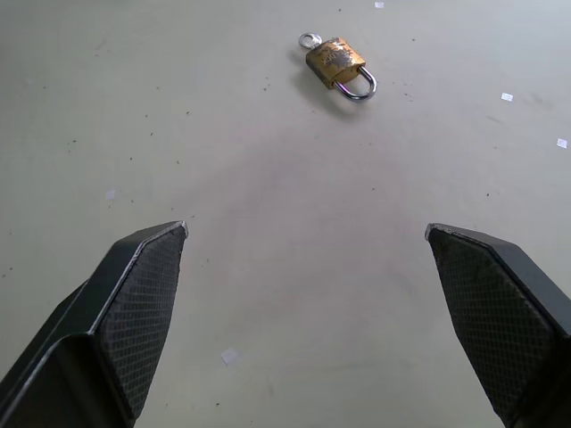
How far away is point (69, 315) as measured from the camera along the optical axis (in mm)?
59

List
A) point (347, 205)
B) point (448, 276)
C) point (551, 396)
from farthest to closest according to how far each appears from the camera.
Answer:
point (347, 205) > point (448, 276) > point (551, 396)

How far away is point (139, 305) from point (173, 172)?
4.40 inches

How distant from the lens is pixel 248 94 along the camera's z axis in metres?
0.195

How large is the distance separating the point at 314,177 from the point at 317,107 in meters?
0.045

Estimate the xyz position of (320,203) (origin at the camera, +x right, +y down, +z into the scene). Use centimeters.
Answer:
(1.8, -0.4, 16.0)

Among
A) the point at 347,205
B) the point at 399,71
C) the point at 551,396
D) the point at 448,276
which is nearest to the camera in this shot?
the point at 551,396

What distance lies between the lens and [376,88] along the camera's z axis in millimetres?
192

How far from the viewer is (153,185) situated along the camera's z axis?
0.555ft

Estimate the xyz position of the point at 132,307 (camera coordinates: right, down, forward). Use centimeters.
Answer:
(-2.9, 1.8, 6.7)

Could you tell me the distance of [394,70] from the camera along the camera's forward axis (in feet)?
0.643

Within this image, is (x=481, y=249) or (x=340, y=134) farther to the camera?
(x=340, y=134)

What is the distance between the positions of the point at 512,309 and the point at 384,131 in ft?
0.426

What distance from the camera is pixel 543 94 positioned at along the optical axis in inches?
7.24

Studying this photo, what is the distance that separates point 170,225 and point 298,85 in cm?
13.3

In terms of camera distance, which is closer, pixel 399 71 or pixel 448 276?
pixel 448 276

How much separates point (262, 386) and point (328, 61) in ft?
0.536

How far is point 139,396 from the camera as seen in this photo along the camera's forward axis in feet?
0.225

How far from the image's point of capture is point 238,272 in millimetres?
137

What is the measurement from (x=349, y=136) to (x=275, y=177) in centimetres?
4.5

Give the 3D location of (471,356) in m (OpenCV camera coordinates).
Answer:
(0.043, 0.032, 0.079)

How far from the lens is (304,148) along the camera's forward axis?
17.8 centimetres

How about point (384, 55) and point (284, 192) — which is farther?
point (384, 55)
